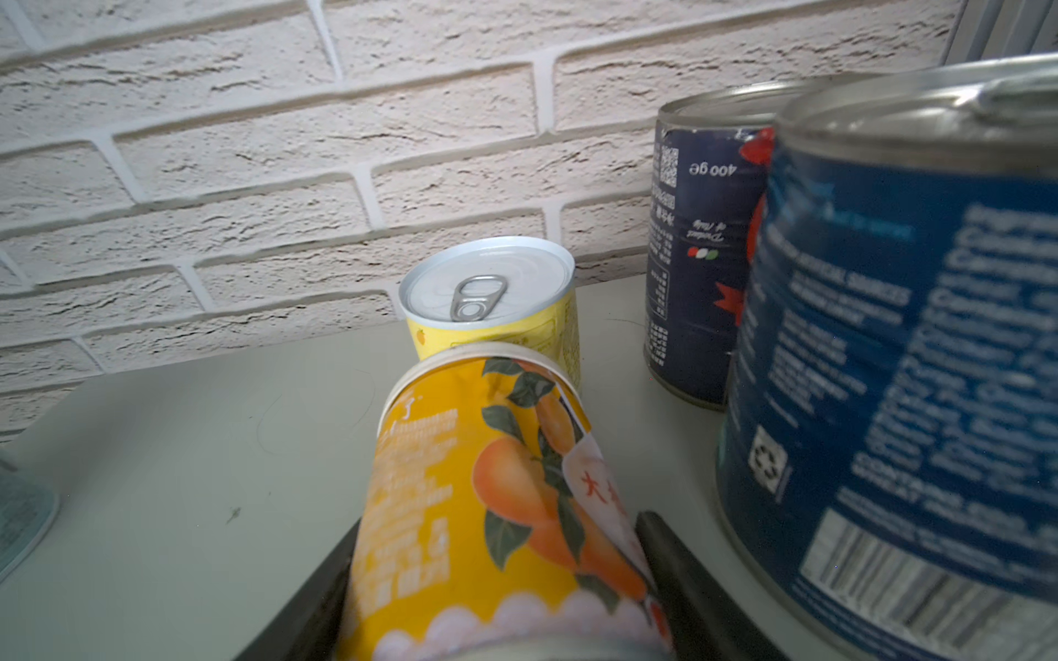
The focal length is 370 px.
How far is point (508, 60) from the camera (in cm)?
24.6
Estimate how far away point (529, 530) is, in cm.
6.3
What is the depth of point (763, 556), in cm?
10.0
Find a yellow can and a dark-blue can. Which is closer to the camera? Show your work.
Yellow can: at (494, 287), depth ≈ 15.0 cm
Dark-blue can: at (887, 462), depth ≈ 6.6 cm
Compare the depths: 6.6 < 15.0
Closer to the camera: dark-blue can
